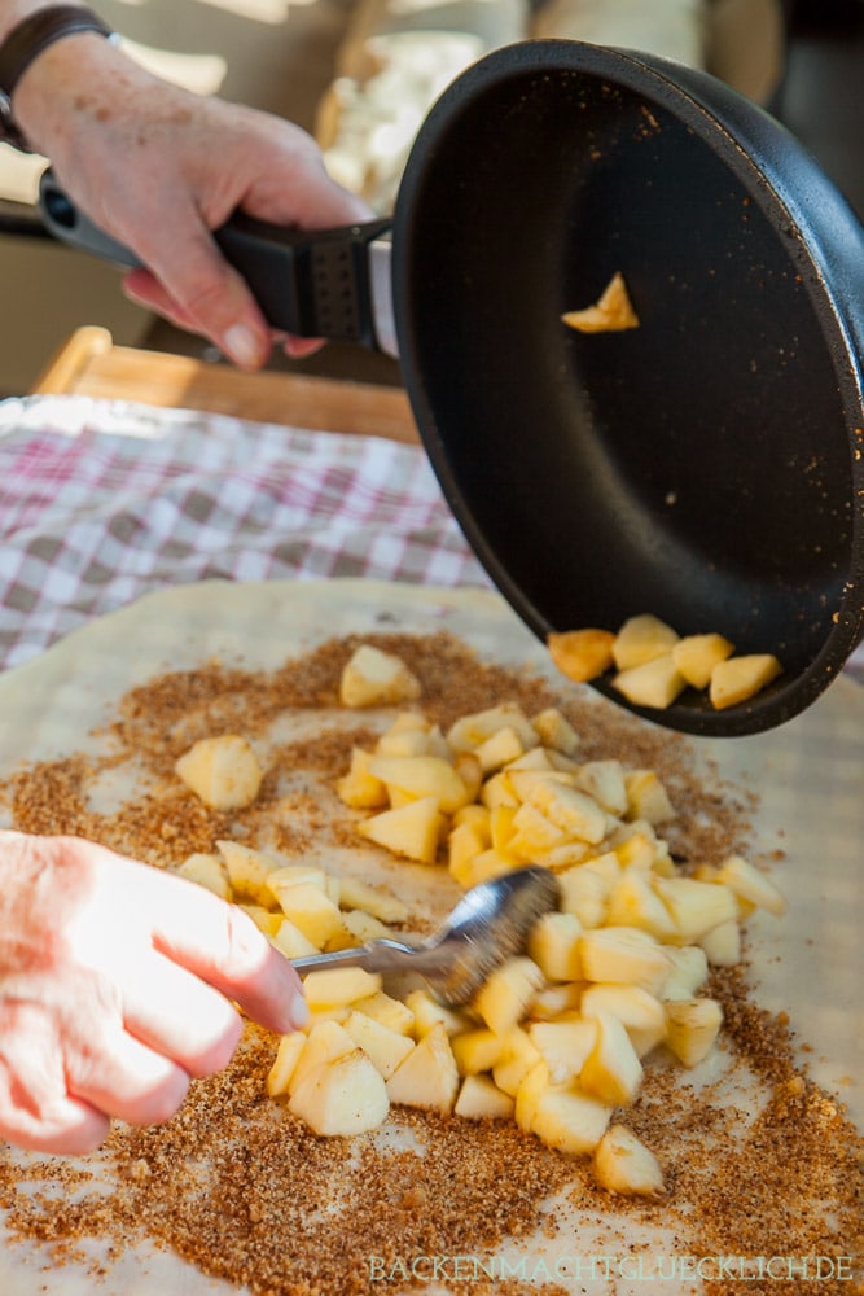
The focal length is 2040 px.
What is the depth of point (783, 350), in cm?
83.4
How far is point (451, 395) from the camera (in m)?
0.932
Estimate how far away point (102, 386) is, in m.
1.262
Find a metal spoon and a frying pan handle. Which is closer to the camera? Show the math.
Metal spoon: pixel (460, 937), depth: about 82.9 cm
Frying pan handle: pixel (264, 263), depth: about 94.7 cm
Depths: 82.9 < 94.7
Closer to the camera: metal spoon
